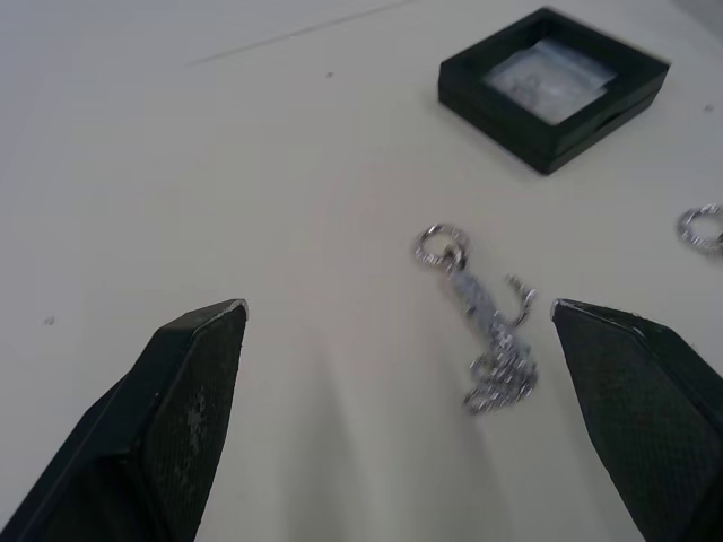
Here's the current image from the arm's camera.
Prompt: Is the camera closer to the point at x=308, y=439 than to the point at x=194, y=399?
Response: no

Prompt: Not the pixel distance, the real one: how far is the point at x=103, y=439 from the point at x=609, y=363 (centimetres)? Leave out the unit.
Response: 8

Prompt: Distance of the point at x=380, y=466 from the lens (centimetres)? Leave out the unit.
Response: 13

